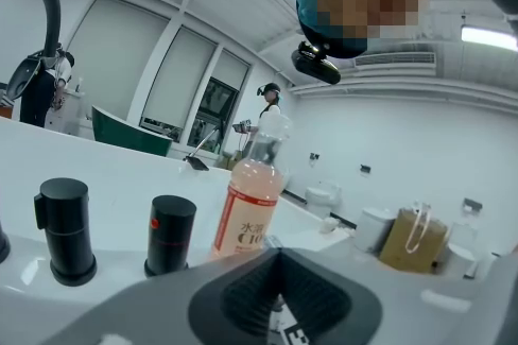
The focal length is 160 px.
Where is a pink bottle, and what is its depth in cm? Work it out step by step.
Position in the image: (255, 186)
Endpoints: (231, 182), (279, 194)
Span in pixels = √((279 - 231)² + (194 - 182)²) = 49 px
Real span ≈ 5.6 cm
Depth = focal length × real span / span in pixels = 160 × 5.6 / 49 = 18.3 cm
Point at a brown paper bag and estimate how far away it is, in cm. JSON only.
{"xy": [411, 253], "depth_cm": 119.0}
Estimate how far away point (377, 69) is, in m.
2.015
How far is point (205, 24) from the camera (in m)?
2.209
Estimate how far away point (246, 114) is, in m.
3.223
